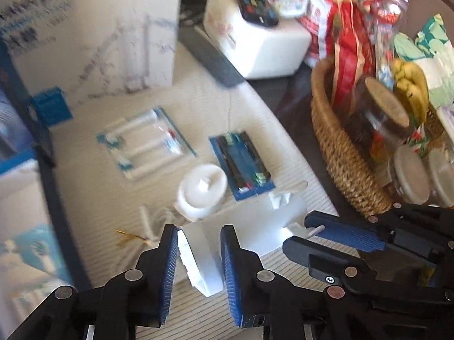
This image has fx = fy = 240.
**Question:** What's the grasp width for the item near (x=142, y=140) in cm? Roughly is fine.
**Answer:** 9 cm

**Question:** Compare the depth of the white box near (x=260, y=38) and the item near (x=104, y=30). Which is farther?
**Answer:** the white box

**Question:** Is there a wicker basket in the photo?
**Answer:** Yes, there is.

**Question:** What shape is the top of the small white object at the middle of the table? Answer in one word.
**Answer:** Round

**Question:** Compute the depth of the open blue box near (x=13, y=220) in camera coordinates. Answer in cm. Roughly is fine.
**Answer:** 20 cm

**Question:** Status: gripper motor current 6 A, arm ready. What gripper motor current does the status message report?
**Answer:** The status message reports a gripper motor current of 6 A.

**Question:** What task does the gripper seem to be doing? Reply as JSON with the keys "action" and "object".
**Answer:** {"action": "handling", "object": "white item on the table"}

